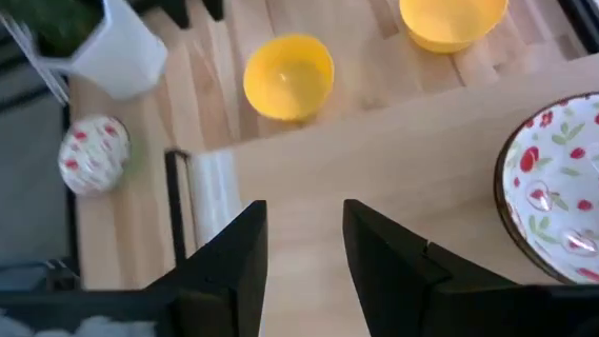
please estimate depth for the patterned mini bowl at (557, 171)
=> That's 8.6 inches.
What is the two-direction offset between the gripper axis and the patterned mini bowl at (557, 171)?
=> Move 6.6 inches right and 1.1 inches down.
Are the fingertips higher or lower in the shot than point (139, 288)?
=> The fingertips are higher in the shot.
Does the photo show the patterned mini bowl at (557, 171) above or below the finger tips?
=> The patterned mini bowl at (557, 171) appears above the finger tips in the photo.
